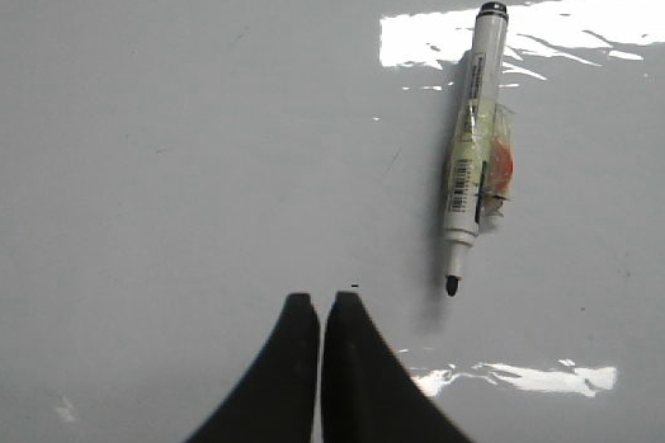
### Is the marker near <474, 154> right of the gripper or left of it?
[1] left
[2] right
2

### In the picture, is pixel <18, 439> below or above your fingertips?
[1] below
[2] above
1

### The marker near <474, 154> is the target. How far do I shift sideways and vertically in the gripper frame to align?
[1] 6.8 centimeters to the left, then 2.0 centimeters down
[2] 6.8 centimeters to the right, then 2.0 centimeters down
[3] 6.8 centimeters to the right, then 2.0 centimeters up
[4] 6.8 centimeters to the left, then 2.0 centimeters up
2

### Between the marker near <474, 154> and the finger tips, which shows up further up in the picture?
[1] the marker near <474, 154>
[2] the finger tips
1

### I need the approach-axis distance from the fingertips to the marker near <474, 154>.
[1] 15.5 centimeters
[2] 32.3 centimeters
1

